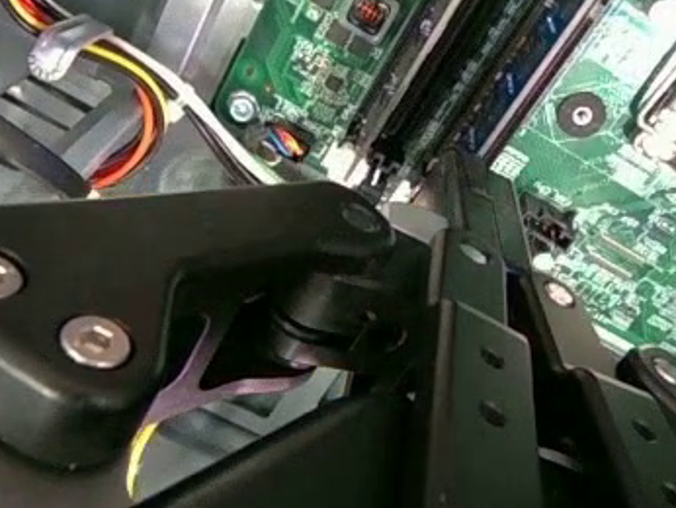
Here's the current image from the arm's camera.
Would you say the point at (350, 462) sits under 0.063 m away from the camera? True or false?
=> False
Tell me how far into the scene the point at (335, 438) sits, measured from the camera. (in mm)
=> The point at (335, 438) sits about 81 mm away.
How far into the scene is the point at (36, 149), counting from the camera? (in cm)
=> Roughly 14.3 cm from the viewpoint.
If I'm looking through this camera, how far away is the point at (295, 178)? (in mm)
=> Looks like 208 mm.
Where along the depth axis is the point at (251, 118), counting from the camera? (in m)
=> That's 0.201 m.
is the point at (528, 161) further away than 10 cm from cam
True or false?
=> True
